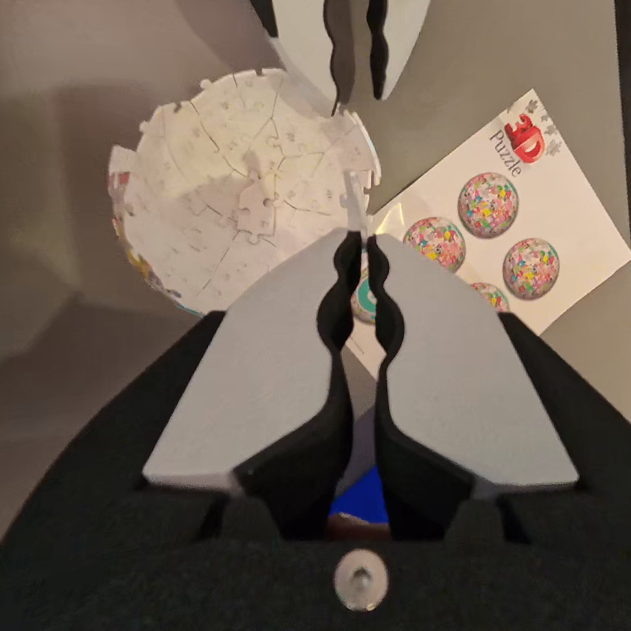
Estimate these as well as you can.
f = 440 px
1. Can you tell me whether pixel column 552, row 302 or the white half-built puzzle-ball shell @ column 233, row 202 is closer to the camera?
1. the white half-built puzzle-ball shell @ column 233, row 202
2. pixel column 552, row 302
1
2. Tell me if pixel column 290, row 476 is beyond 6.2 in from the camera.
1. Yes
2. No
2
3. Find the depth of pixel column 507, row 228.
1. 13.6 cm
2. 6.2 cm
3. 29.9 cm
3
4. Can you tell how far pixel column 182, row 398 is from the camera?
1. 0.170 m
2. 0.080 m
2
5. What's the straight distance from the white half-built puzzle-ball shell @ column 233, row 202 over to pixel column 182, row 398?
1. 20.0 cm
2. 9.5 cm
1
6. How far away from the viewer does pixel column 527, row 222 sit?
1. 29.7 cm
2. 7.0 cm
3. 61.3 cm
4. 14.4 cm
1
